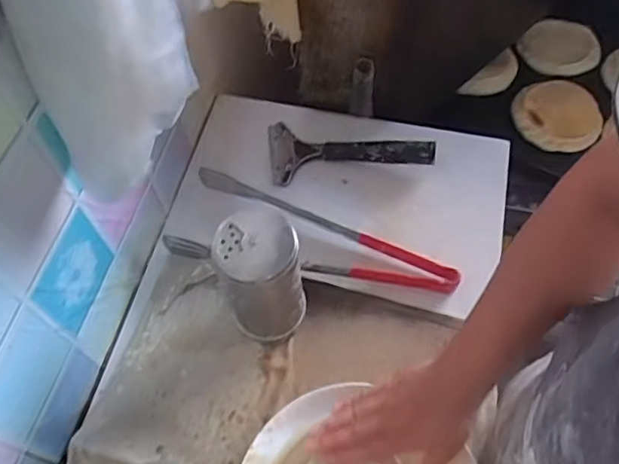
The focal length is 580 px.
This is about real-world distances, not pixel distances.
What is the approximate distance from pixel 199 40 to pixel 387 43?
10.43 inches

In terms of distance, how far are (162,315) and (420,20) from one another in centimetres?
47.0

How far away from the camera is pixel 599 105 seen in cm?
87.0

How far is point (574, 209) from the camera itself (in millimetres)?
401

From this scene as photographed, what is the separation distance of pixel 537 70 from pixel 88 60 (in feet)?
2.67

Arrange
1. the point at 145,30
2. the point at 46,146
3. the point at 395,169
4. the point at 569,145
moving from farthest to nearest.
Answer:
the point at 569,145
the point at 395,169
the point at 46,146
the point at 145,30

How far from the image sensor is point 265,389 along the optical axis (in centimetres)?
60.1

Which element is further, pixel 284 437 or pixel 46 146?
pixel 284 437

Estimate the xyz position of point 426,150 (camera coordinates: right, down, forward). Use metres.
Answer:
(0.144, -0.101, 0.710)

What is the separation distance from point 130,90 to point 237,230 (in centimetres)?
15.8

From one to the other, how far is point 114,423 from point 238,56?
1.731 feet

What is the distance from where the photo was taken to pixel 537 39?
3.182ft

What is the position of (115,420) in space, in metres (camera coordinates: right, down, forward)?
(-0.198, 0.193, 0.587)

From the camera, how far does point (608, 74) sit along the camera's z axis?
3.129ft

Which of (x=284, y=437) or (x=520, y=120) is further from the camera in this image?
(x=520, y=120)

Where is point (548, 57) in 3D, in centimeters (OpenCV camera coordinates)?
(40.2, -29.3, 97.1)

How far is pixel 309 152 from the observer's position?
75.4 centimetres

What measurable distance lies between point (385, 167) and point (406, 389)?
0.32m

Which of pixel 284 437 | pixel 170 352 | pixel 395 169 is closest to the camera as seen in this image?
pixel 284 437

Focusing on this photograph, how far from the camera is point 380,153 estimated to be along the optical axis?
0.73 m

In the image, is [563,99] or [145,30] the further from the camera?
[563,99]

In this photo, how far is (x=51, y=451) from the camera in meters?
0.55

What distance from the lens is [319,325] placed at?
0.64 meters
